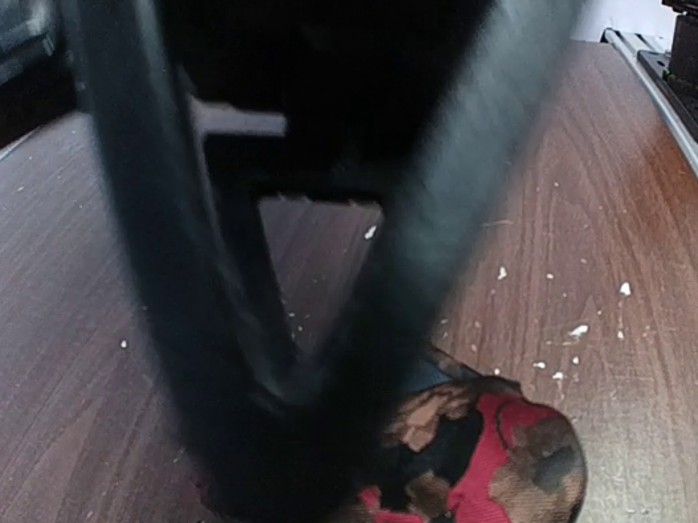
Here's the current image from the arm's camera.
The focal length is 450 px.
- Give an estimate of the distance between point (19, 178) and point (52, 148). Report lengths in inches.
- approx. 2.1 inches
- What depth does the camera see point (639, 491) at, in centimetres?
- approx. 10.1 centimetres
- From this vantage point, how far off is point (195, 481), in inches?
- approx. 5.1 inches
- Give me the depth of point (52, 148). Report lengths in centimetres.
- approx. 41.0 centimetres
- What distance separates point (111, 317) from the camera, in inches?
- approx. 7.7 inches
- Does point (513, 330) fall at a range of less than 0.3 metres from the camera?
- yep
